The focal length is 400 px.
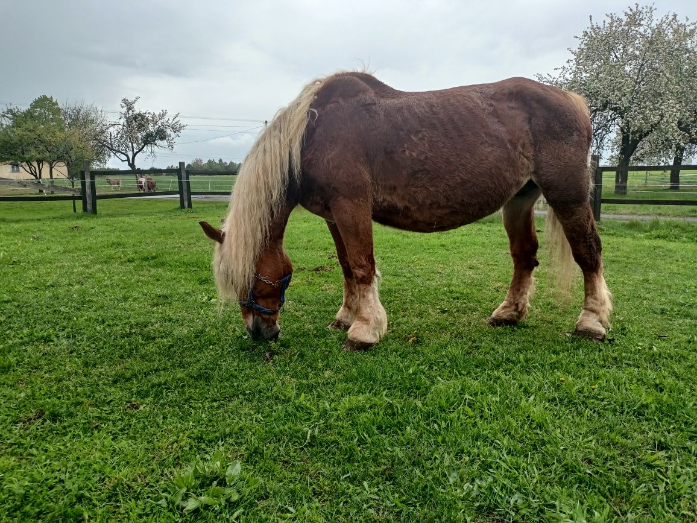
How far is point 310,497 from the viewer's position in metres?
1.75

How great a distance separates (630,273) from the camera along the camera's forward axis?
5.79 metres

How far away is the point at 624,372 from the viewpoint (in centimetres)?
278

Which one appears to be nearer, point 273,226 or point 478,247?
point 273,226

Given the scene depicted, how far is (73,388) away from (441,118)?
11.0 feet

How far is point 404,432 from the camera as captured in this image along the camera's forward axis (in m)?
2.14

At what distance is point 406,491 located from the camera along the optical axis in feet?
5.81

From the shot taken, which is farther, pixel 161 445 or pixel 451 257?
pixel 451 257

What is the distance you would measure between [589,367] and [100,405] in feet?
10.9

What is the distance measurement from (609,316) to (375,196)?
2.44 metres

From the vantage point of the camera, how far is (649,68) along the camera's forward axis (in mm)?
19047

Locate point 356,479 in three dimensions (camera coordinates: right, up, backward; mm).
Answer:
(38, -1020, -1854)

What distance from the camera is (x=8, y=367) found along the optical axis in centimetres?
284

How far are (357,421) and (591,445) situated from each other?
1202mm

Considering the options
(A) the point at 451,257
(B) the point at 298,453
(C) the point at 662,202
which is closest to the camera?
(B) the point at 298,453

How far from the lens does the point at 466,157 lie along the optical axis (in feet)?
10.8

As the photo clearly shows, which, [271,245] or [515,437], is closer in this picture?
[515,437]

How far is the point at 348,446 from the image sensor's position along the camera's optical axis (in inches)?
80.2

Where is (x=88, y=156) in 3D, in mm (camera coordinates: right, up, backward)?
(-19866, 8011, -30203)

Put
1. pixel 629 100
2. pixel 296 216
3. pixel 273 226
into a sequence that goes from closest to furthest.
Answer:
pixel 273 226 < pixel 296 216 < pixel 629 100

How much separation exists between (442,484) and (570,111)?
3.19 m

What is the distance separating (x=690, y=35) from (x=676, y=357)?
959 inches

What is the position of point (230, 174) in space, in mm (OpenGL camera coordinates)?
(-4335, 3193, -14547)
